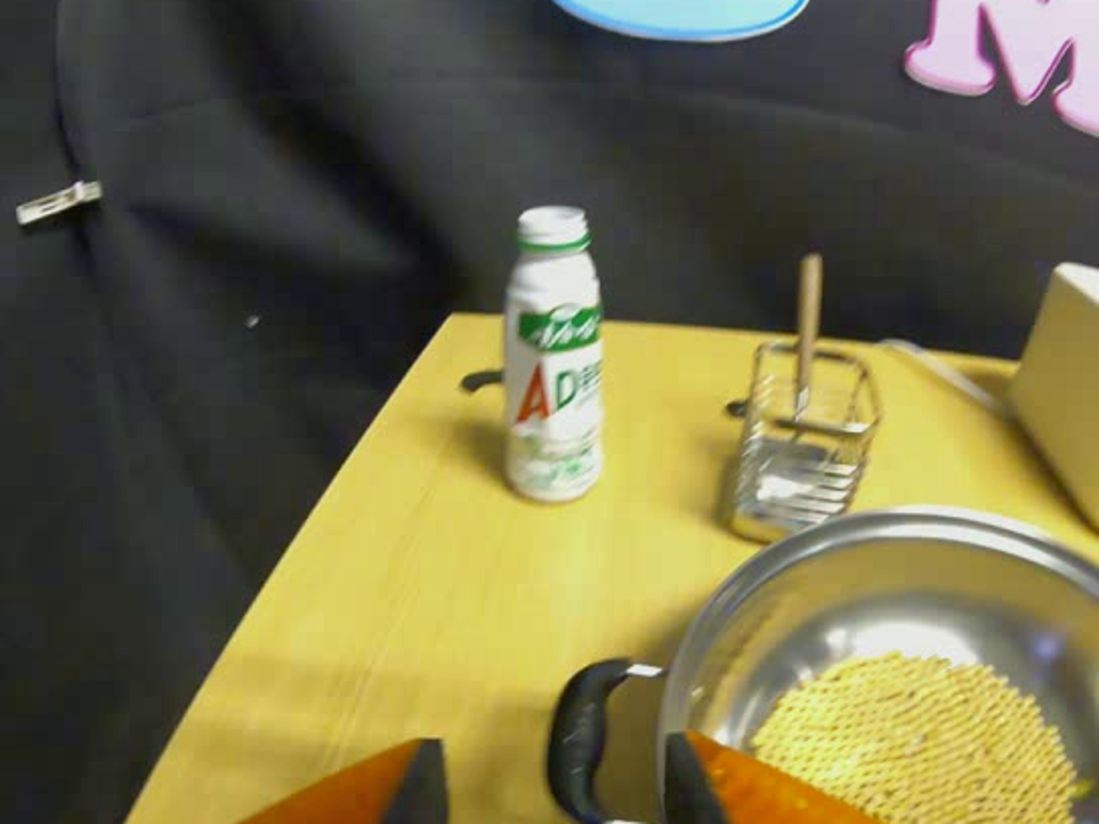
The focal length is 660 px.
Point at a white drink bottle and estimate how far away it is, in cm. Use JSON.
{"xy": [552, 358], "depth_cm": 34.1}
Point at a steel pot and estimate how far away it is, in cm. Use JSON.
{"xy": [974, 600], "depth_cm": 27.7}
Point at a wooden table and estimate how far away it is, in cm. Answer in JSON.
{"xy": [388, 621], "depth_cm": 31.4}
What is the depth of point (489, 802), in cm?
23.2
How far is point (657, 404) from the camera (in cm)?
51.4
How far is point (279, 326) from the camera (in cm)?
66.7
